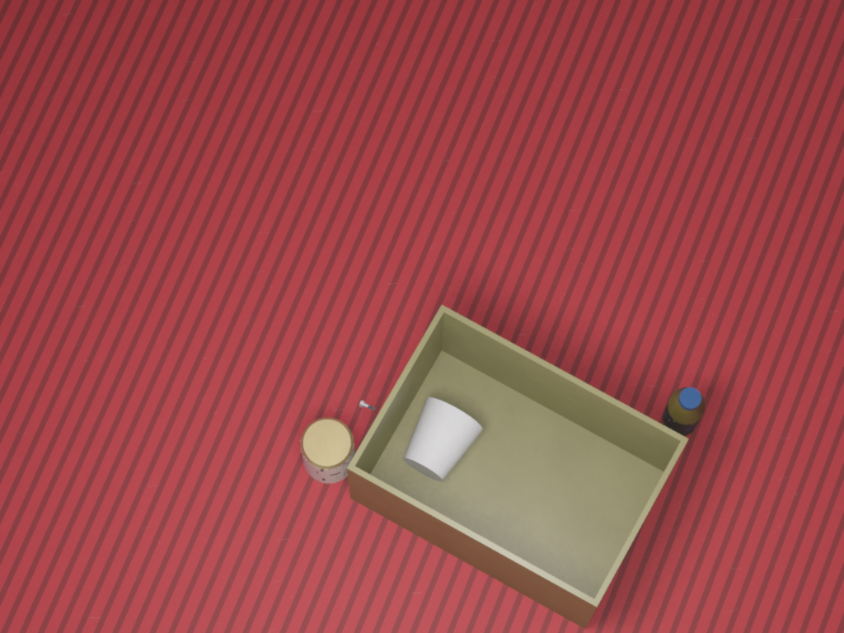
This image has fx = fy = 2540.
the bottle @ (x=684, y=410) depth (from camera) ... 3.52 meters
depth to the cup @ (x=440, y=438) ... 3.54 meters
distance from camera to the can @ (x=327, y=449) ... 3.51 meters
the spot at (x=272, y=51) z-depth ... 3.78 meters
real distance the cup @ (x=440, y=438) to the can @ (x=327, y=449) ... 0.16 meters
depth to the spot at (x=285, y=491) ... 3.61 meters
